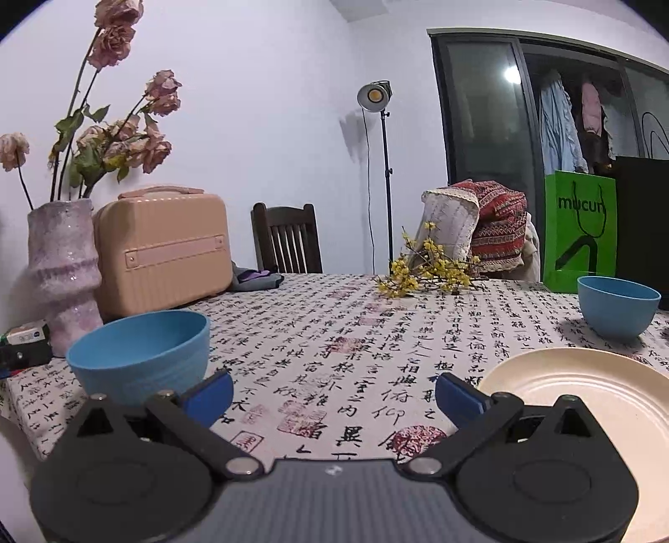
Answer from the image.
1. Quick one: the green bag located at (581, 234) nearer the lens than the cream plate located at (594, 397)?
no
2. Pixel (227, 516) vs pixel (307, 356): is the first one nearer the camera?
yes
3. Tell me if pixel (460, 340) is farther away than pixel (573, 429).
yes
4. camera-to-pixel (409, 57) minus camera-to-pixel (287, 505) (centimetres)?
Pixel (409, 57) sits 168.3 cm further back.
